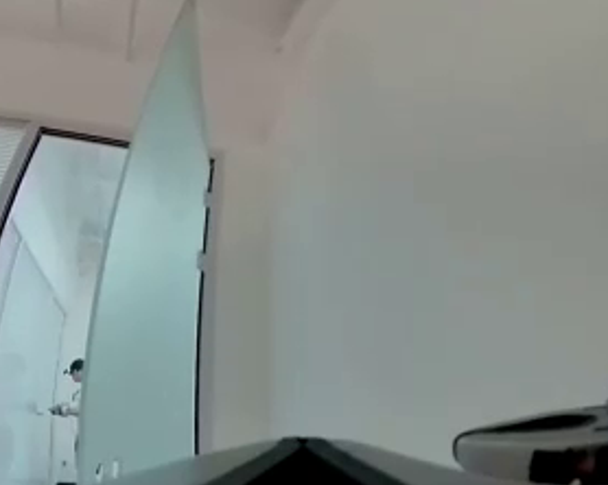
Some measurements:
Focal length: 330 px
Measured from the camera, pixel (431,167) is 71 cm away.
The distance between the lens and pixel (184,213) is 105 cm.
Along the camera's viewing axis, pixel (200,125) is 130 cm out.
